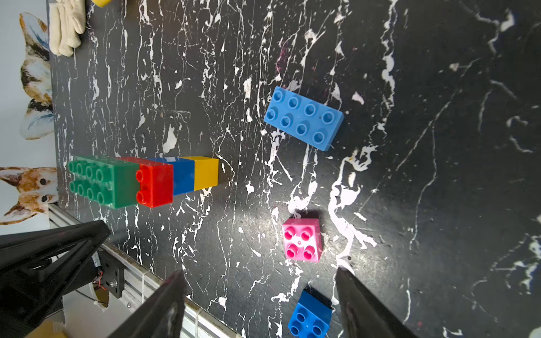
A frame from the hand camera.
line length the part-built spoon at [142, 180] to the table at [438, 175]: 0.223 metres.
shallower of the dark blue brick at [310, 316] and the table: The table.
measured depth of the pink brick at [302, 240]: 0.172 metres.
